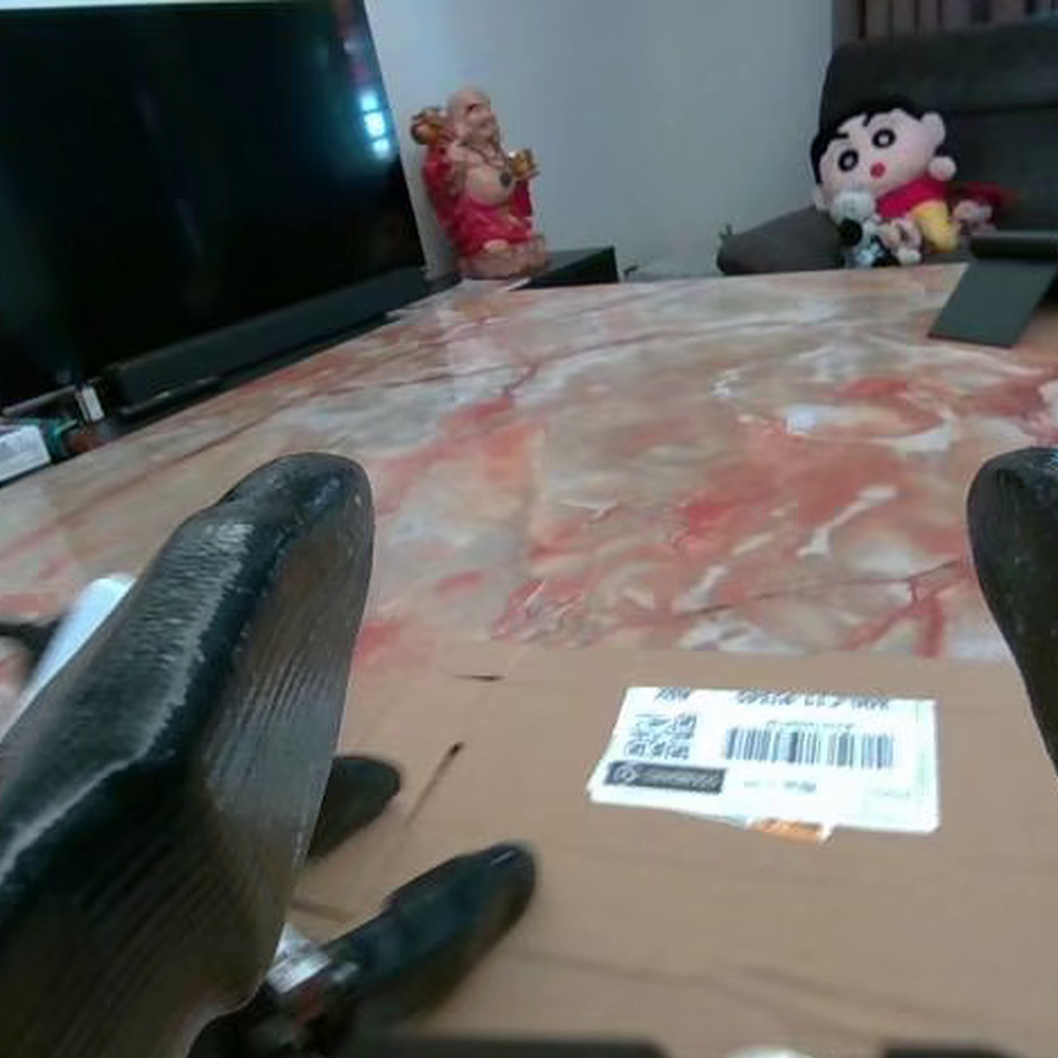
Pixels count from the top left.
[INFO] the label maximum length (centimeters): 10.0
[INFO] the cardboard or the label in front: cardboard
